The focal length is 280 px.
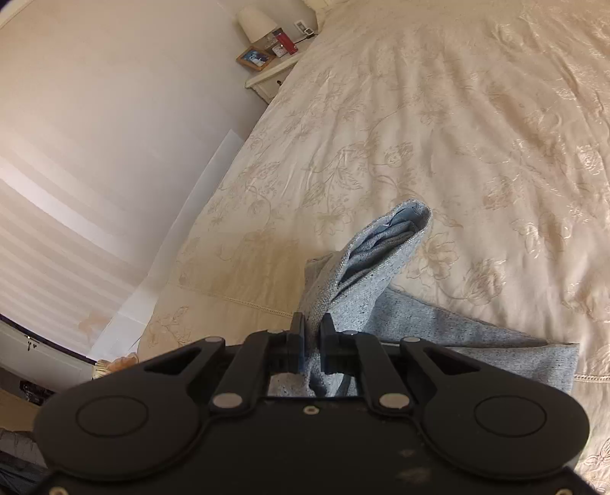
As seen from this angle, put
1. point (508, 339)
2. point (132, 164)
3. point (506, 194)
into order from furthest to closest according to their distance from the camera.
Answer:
point (132, 164), point (506, 194), point (508, 339)

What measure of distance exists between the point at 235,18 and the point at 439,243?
2.05m

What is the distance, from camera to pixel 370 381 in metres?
0.07

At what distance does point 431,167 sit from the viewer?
0.41 m

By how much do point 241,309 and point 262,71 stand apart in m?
1.61

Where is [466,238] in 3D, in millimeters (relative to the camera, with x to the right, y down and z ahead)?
(198, -19, 327)

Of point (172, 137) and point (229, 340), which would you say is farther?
point (172, 137)

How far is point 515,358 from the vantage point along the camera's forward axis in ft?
0.72

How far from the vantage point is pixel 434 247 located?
349 mm

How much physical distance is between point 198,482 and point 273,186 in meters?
0.62

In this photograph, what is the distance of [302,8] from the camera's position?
4.282ft

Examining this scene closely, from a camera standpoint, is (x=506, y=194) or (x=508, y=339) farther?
(x=506, y=194)

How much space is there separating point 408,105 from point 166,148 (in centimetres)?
126.2

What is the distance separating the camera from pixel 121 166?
1.11 m

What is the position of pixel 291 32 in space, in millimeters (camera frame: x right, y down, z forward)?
(-144, -1493, 1491)

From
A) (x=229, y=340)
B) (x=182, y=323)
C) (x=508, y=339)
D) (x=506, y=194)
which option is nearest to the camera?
(x=508, y=339)

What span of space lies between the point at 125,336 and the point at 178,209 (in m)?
0.81

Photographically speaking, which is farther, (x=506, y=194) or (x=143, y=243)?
(x=143, y=243)

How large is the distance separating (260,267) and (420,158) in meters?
0.34

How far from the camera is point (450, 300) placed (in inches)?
12.17

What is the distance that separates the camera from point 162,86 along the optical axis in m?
1.19

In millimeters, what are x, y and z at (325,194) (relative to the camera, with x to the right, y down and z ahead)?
(25, -108, 519)

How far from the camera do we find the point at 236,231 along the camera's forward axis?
621 millimetres
